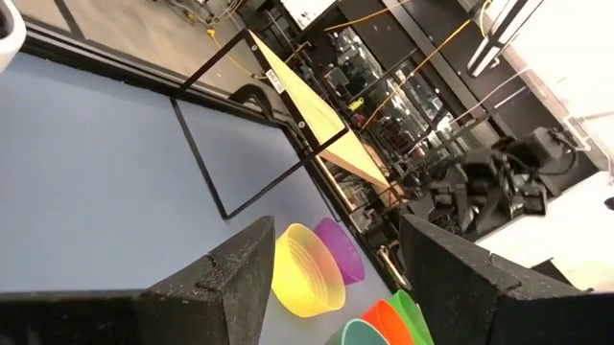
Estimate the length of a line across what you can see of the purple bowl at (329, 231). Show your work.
Real span: about 12.5 cm
Opposite edges: (323, 219), (359, 281)
Span in the image = sqrt((359 - 323)^2 + (281 - 219)^2) = 72 px
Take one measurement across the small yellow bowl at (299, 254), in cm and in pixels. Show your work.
Real span: about 11.2 cm
Opposite edges: (283, 234), (322, 313)
Span in the image = sqrt((322 - 283)^2 + (313 - 234)^2) = 88 px
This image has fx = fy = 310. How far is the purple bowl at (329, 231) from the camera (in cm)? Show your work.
Distance = focal length * real span / span in the image = 310 * 12.5 / 72 = 53.8 cm
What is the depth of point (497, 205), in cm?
51.7
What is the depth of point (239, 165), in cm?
52.6
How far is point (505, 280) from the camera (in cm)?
6.1
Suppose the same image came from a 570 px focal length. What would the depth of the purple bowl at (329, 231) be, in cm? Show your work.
Distance = focal length * real span / span in the image = 570 * 12.5 / 72 = 99.0 cm
